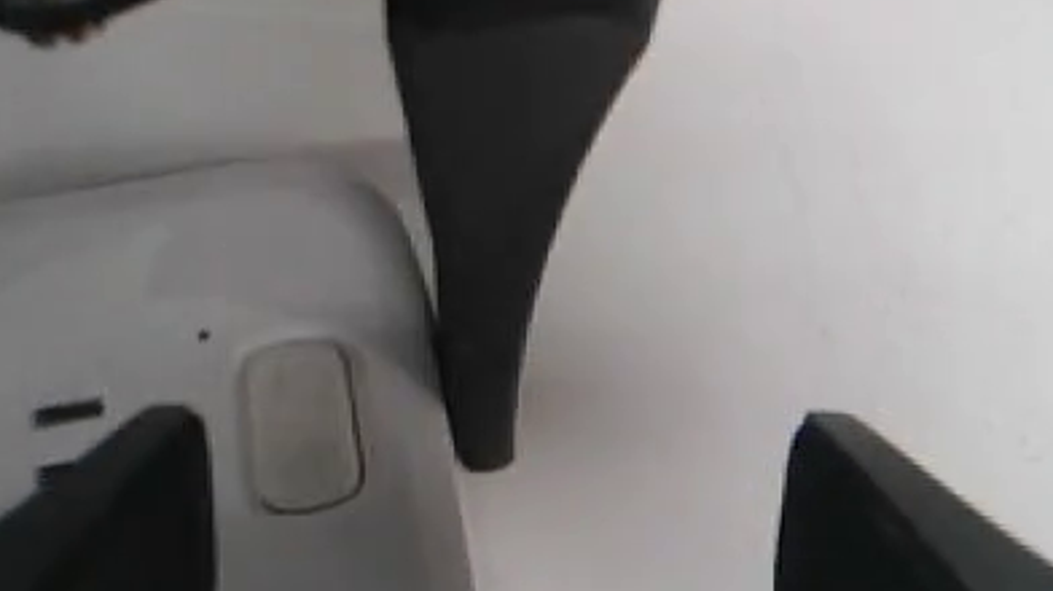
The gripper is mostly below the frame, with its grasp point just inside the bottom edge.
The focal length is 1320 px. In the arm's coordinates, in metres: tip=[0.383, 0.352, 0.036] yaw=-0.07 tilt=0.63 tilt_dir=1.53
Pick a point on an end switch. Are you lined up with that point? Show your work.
End switch: pixel (302, 428)
Spot straight below the gripper: (493, 575)
Gap right in the image ≈ -0.022 m
Gap up in the image ≈ 0.015 m
Image right, in the arm's axes = (cos(yaw), sin(yaw)) = (cos(-0.07), sin(-0.07)) = (0.998, -0.070)
Image up, in the arm's axes = (-sin(yaw), cos(yaw)) = (0.070, 0.998)
Move = gap right × image right + gap up × image up = -0.022 × (0.998, -0.070) + 0.015 × (0.070, 0.998) = (-0.021, 0.017) m
Goal = tip + move = (0.383, 0.352) + (-0.021, 0.017) = (0.362, 0.369) m
Length of the move = √((-0.021)² + 0.017²) = 0.027 m
Lined up (within 0.02 m)? 0.027 ≥ 0.02, so no
